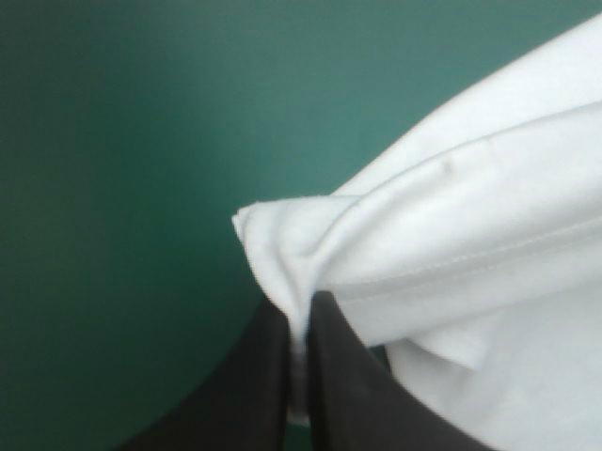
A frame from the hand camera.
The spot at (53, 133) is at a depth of 18.8 cm.
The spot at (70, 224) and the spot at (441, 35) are 16.0 cm apart.
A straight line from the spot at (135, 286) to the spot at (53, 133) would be 7.2 cm long.
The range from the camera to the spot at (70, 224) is 18.1 cm.
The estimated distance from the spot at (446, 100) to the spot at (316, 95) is 4.9 cm.
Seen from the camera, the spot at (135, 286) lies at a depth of 17.4 cm.
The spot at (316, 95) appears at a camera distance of 18.1 cm.
